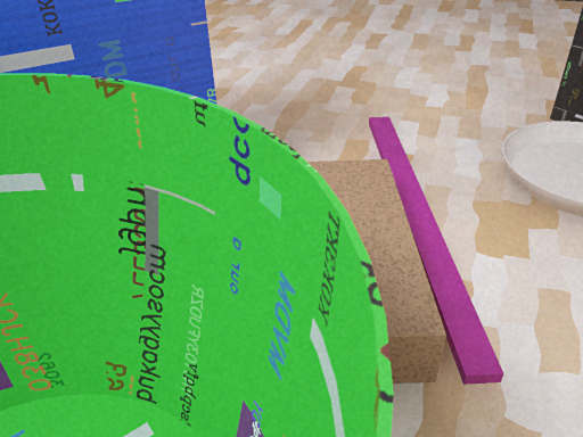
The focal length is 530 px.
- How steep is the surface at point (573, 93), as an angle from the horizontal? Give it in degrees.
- 90°.
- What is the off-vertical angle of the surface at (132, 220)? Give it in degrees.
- 10°.
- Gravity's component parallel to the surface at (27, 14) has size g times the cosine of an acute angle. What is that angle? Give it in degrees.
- 0°.
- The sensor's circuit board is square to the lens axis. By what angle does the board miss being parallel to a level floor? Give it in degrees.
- 53°.
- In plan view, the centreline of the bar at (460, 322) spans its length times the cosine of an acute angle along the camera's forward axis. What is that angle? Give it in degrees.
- 2°.
